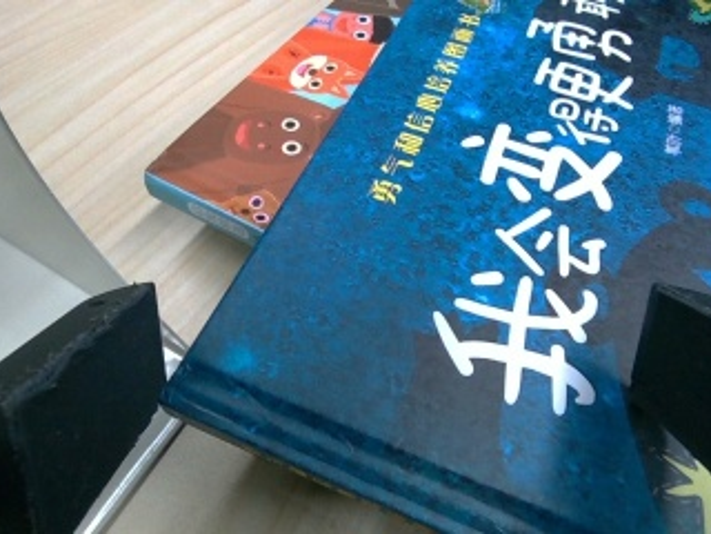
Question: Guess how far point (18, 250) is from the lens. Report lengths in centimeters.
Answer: 15 cm

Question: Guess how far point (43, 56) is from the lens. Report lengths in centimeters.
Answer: 20 cm

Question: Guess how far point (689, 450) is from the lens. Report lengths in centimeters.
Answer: 8 cm

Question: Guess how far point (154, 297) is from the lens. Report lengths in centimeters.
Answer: 8 cm

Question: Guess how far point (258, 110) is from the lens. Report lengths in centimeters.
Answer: 15 cm

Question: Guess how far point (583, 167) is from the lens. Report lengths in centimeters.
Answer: 12 cm

